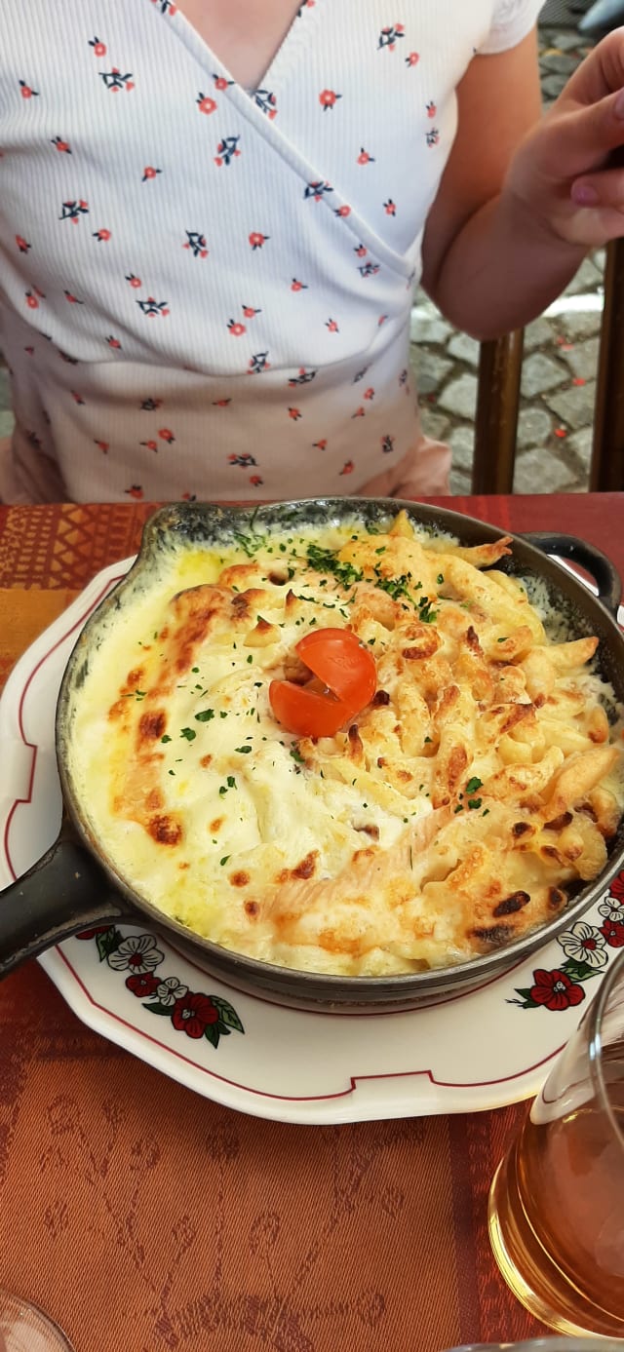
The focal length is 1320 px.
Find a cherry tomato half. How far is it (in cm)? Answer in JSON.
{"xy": [334, 676], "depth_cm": 39.1}
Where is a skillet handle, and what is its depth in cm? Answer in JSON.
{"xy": [584, 560], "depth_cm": 43.7}
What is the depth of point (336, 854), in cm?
36.6
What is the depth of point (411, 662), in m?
0.41
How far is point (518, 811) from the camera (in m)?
0.38
